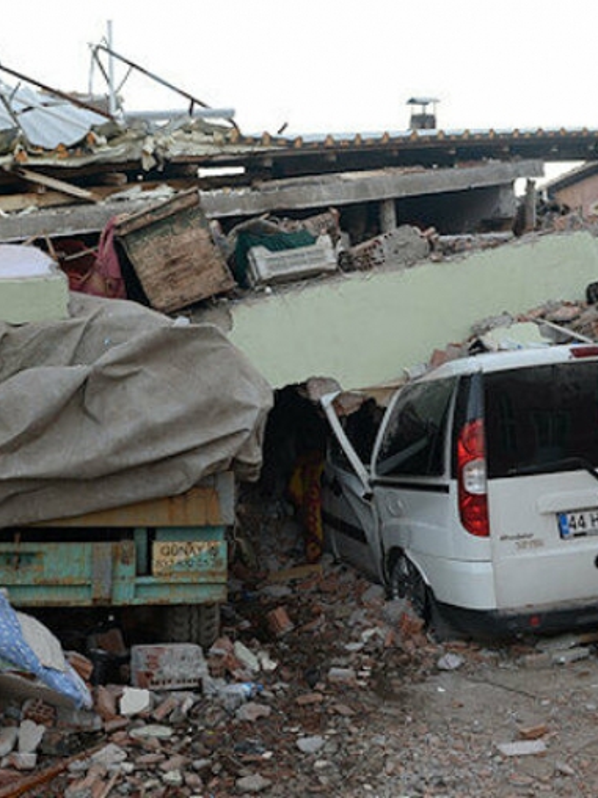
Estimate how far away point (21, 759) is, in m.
4.38
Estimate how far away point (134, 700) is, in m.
4.96
